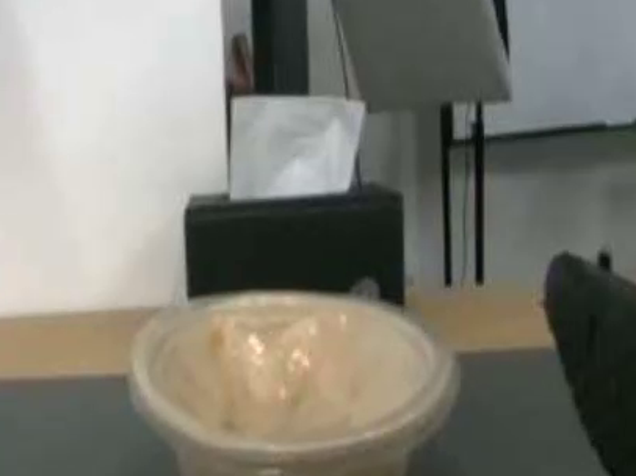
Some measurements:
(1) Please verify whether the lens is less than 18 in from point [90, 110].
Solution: No
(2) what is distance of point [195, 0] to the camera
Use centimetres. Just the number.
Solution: 83.4
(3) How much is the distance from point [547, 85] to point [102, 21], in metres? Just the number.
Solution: 2.359
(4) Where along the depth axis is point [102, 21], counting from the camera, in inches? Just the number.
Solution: 32.4
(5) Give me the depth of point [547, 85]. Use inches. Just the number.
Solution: 115.1
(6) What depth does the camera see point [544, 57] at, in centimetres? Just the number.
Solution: 291.8
